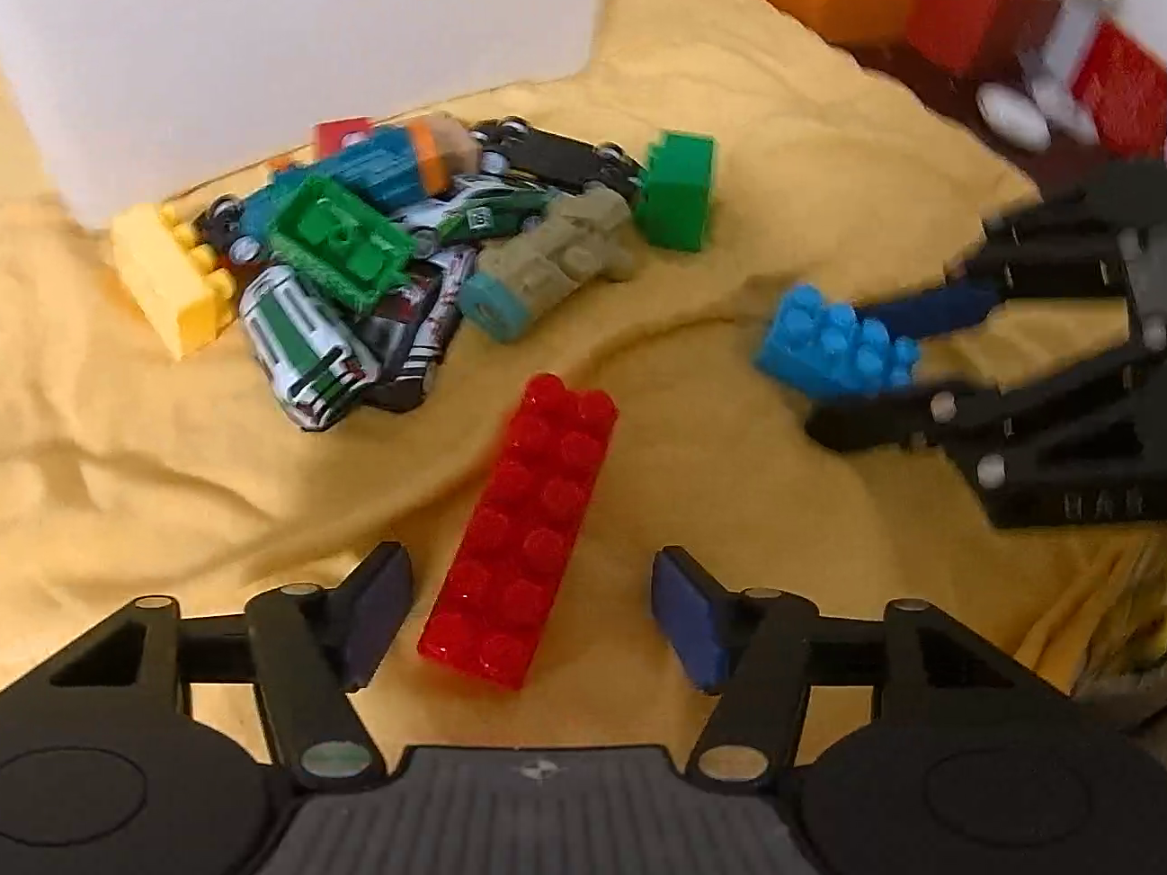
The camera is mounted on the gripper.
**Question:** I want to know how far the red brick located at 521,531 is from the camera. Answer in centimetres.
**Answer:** 15

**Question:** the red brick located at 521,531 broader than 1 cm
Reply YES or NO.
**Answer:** YES.

